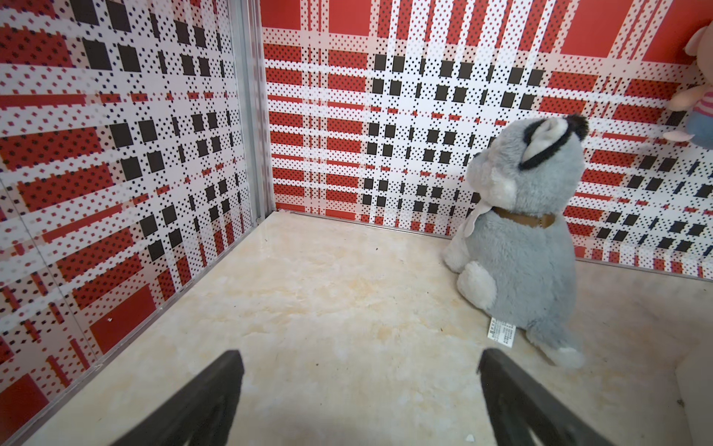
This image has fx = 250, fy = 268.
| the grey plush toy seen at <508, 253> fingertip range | 10.3 in. |
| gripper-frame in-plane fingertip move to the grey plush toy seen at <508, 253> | Right by 6.8 in; down by 3.0 in. |
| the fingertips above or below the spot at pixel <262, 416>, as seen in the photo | Above. |
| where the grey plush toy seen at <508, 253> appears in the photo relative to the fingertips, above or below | Above. |
